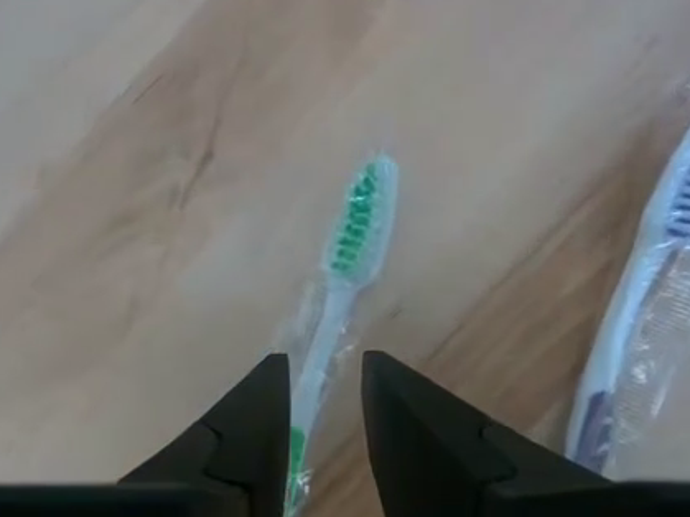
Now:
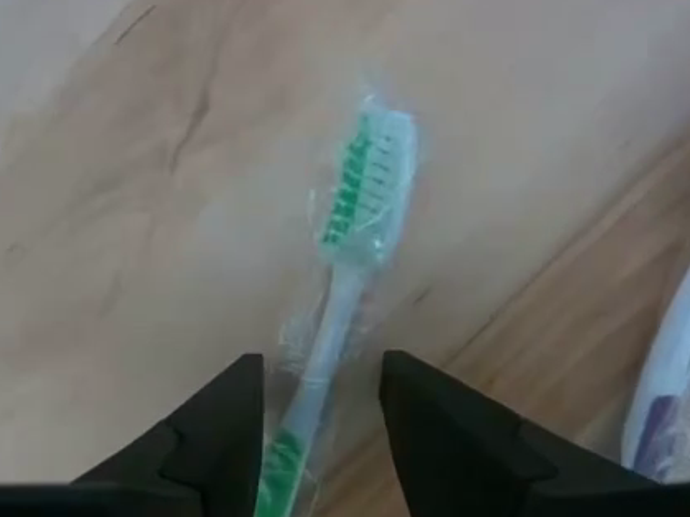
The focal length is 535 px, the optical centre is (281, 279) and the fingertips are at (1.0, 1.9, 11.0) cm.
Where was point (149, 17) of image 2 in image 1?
[161, 81]
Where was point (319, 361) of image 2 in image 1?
[312, 368]
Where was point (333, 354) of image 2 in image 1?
[324, 361]
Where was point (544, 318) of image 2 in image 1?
[501, 329]
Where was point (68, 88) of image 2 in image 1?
[89, 139]
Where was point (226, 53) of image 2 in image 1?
[229, 109]
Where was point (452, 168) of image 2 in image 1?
[428, 203]
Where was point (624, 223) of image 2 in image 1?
[563, 249]
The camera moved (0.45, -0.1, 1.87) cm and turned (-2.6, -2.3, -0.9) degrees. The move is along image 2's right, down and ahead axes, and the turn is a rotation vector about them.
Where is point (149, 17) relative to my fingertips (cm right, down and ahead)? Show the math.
In image 1: (161, 81)
Lens distortion: small
Without the rotation = (161, 81) rotated by (2.6, 2.3, 0.9) degrees = (185, 53)
Parallax in x = 185 - 149 = 36 px
Pixels from centre = 185 - 281 = -96 px
Depth = (focal length * move right - pixels from centre * move ahead) / parallax = (535 * 0.45 - (-96) * 1.87) / 36 = (240.75 - (-179.52)) / 36 = 420.27 / 36 = 11.7 cm
Right of the camera = (x - centre x) * depth / focal length = (149 - 281) * 11.7 / 535 = -2.9 cm
Down from the camera = (y - centre y) * depth / focal length = (17 - 279) * 11.7 / 535 = -5.7 cm
Offset = (right, down, depth) - fingertips = (-2.9, -5.7, 11.7) - (1.0, 1.9, 11.0) = (-3.9, -7.6, 0.7) cm
Between the fingers? no
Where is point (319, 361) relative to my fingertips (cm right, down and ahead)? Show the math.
In image 1: (312, 368)
Lens distortion: small
Without the rotation = (312, 368) rotated by (2.6, 2.3, 0.9) degrees = (332, 344)
Parallax in y = 344 - 361 = -17 px
Pixels from centre = 344 - 279 = 65 px
Depth = (focal length * move down - pixels from centre * move ahead) / parallax = (535 * (-0.1) - 65 * 1.87) / (-17) = (-53.5 - 121.55) / (-17) = -175.05 / (-17) = 10.3 cm
Right of the camera = (x - centre x) * depth / focal length = (319 - 281) * 10.3 / 535 = 0.7 cm
Down from the camera = (y - centre y) * depth / focal length = (361 - 279) * 10.3 / 535 = 1.6 cm
Offset = (right, down, depth) - fingertips = (0.7, 1.6, 10.3) - (1.0, 1.9, 11.0) = (-0.3, -0.3, -0.7) cm
Between the fingers? yes
